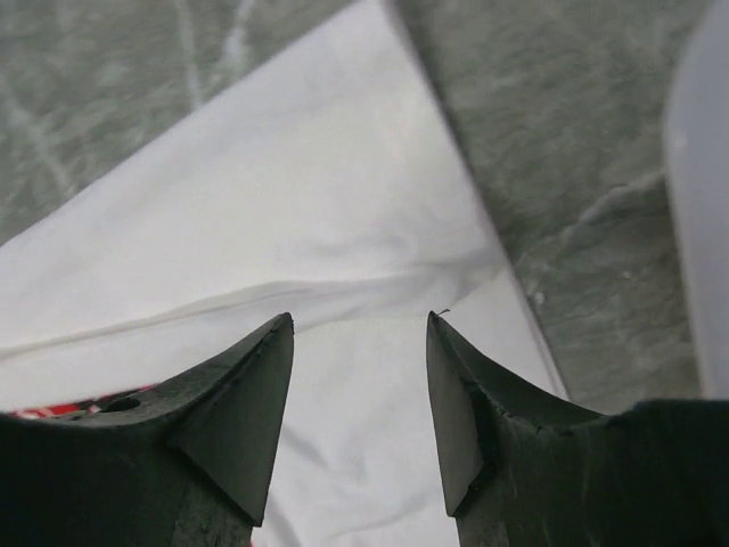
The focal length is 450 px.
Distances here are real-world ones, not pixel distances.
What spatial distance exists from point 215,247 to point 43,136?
130mm

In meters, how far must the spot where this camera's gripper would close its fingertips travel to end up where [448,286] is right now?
0.08

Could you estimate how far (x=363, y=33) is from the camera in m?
0.19

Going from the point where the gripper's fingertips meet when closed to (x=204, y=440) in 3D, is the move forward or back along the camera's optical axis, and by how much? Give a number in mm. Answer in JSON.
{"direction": "back", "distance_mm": 75}

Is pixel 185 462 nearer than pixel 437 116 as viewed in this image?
Yes

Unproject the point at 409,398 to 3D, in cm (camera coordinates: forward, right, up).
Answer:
(23.3, 1.9, -6.6)

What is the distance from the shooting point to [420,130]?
0.20m

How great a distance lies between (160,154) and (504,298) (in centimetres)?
18.8

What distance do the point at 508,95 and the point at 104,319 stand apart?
0.26 m

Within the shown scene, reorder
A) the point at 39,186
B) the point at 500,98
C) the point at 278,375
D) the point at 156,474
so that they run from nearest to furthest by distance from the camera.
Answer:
the point at 156,474 → the point at 278,375 → the point at 500,98 → the point at 39,186

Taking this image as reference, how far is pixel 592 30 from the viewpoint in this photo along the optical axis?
17.0 centimetres

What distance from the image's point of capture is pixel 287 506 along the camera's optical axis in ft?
0.91

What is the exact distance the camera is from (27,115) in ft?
0.86

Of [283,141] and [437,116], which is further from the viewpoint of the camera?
[283,141]

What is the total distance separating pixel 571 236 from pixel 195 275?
7.76 inches

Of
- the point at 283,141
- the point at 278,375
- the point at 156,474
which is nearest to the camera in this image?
the point at 156,474

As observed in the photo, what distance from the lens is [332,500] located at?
0.871 feet

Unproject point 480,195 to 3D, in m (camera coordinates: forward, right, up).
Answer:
(0.198, 0.047, 0.033)

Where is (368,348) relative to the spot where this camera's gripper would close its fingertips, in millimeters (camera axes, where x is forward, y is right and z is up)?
(83, 3, -21)

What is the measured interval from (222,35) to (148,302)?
0.512 feet

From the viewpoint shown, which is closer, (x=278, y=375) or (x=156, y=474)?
(x=156, y=474)

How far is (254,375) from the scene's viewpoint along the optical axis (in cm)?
10.3

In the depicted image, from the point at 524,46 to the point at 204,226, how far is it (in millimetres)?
178

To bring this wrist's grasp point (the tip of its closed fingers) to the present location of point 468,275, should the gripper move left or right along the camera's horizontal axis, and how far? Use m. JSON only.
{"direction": "right", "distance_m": 0.050}

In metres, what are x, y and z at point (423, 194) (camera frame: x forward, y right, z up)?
(0.205, 0.023, 0.035)

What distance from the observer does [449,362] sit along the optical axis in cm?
10.2

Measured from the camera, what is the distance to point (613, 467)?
39mm
